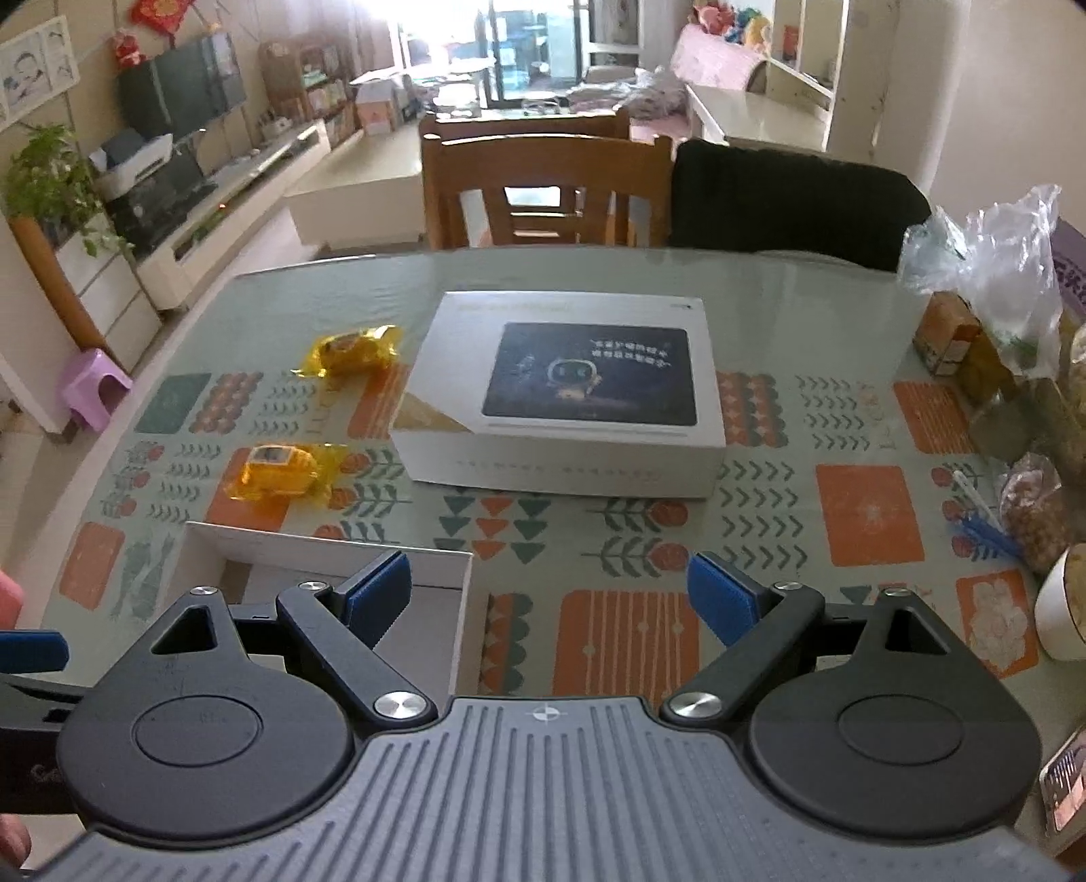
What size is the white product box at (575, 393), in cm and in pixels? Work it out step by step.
Physical size ≈ 24.8 cm
Endpoints: (406, 387), (719, 399)
Apparent size = √((719 − 406)² + (399 − 387)²) = 313 px
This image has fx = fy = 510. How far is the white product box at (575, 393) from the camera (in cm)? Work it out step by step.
Depth = focal length × physical size ÷ apparent size = 510 × 24.8 ÷ 313 = 40.4 cm
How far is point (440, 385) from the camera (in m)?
0.397
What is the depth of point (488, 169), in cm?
73.2
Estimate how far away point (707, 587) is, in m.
0.118
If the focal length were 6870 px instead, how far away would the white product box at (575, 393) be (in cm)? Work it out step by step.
Depth = focal length × physical size ÷ apparent size = 6870 × 24.8 ÷ 313 = 544.3 cm
